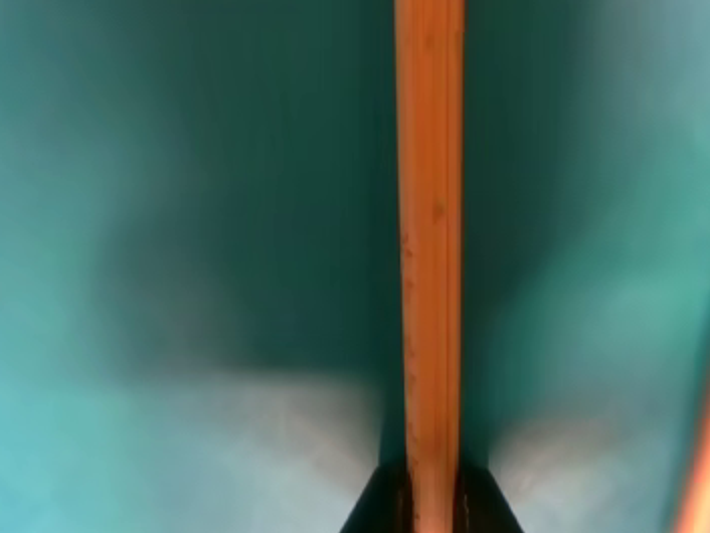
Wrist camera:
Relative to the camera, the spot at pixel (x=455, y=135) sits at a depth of 2.9 inches.
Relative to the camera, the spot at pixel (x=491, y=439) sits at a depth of 3.5 inches.
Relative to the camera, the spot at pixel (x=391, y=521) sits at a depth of 3.0 inches.
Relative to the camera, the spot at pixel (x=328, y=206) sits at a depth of 3.1 inches.
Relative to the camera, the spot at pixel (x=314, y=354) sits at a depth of 3.5 inches.
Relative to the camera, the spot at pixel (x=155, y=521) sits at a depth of 4.1 inches.
